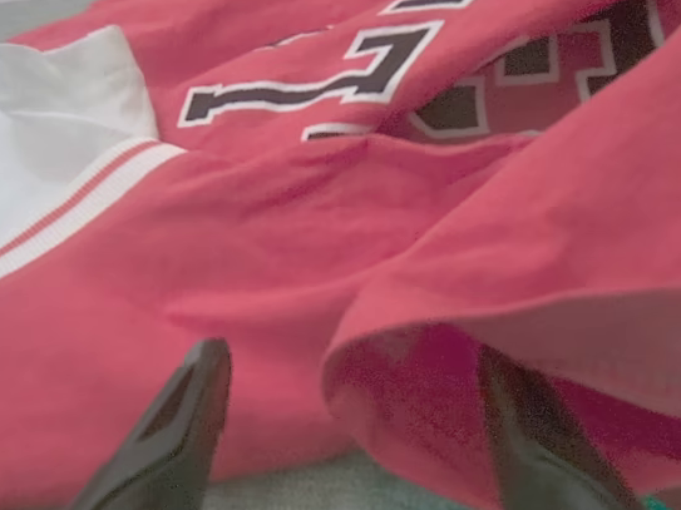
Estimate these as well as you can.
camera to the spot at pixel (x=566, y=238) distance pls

About 100 millimeters.

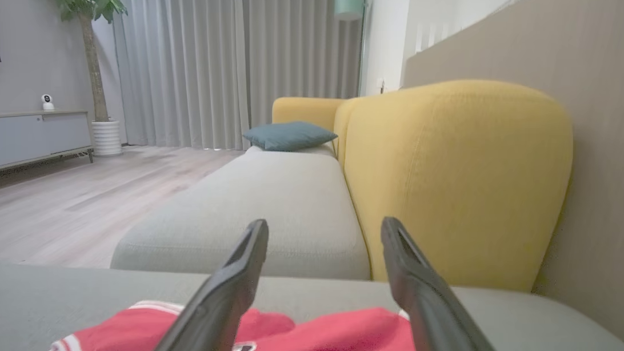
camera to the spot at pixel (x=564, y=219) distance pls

About 485 millimeters.

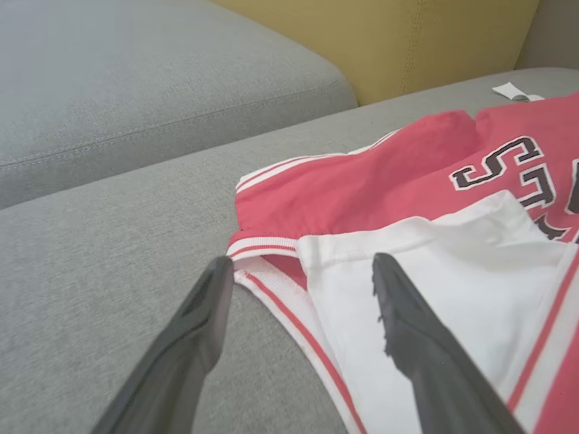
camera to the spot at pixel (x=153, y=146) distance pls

About 443 millimeters.

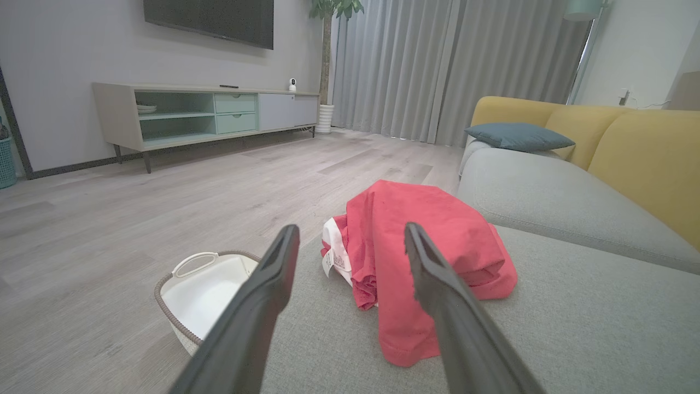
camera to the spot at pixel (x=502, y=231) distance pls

About 498 millimeters.

